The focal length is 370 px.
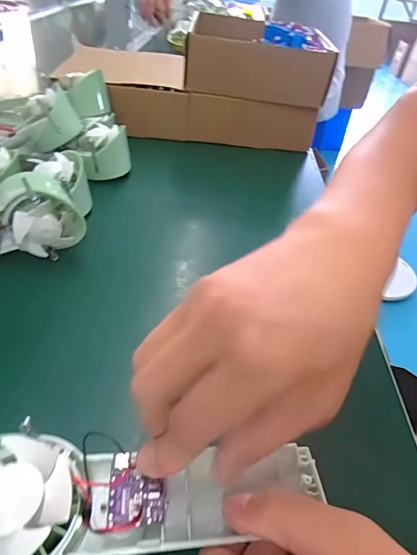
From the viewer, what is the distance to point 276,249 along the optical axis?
0.589ft

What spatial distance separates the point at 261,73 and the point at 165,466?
1.674 ft

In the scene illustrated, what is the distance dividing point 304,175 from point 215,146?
0.514 ft

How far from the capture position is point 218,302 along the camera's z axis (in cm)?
14.9

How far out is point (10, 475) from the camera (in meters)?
0.156

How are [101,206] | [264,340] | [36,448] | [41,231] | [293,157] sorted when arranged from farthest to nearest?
[293,157] → [101,206] → [41,231] → [36,448] → [264,340]

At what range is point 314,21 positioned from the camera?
62.25 inches

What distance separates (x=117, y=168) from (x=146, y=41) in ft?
3.661

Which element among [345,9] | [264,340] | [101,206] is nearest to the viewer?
[264,340]

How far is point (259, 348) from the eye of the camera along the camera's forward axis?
0.441ft

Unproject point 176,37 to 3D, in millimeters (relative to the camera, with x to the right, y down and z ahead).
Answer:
(-96, -716, 1096)

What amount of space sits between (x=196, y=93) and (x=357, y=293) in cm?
47.2

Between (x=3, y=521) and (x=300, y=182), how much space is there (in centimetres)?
59.7

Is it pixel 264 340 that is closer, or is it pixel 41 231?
pixel 264 340

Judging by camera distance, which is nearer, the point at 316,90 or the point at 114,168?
the point at 114,168

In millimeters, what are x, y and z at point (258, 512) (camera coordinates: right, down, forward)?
(22, 101, 159)

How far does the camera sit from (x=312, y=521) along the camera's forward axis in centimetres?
14.9

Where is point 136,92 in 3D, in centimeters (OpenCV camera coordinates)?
(-10.4, -26.9, 53.5)

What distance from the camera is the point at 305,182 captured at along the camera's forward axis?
62.8cm

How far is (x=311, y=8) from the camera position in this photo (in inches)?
59.44

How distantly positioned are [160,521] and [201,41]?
21.08 inches

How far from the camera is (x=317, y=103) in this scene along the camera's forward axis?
21.06 inches

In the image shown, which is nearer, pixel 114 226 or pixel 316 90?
pixel 114 226
